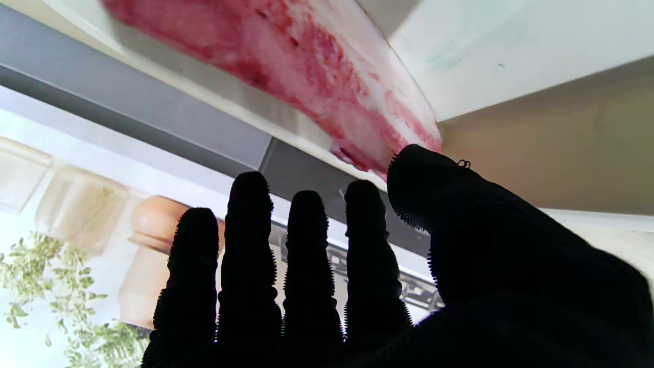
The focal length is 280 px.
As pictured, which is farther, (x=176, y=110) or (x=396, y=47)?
(x=176, y=110)

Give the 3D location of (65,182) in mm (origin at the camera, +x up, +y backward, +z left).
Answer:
(4, -303, 276)

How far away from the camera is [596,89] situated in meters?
0.092

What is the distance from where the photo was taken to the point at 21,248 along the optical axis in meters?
0.283

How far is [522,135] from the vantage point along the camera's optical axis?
0.384 ft

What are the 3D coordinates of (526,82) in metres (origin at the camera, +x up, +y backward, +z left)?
(0.039, -0.103, -0.078)

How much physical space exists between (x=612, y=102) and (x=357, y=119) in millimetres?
83

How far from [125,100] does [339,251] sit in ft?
1.084

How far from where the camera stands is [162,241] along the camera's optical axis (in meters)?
0.318

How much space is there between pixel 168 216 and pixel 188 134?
0.345 feet

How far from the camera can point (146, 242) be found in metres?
0.314

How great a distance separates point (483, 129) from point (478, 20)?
0.062 metres

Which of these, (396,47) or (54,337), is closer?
(396,47)

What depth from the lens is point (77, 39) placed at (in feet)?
1.062

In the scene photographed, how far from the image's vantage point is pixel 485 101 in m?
0.123

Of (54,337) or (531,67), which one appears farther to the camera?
(54,337)

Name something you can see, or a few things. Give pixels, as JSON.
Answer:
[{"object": "red-and-white bacon slice", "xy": [327, 81]}]

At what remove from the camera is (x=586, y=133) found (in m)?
0.096
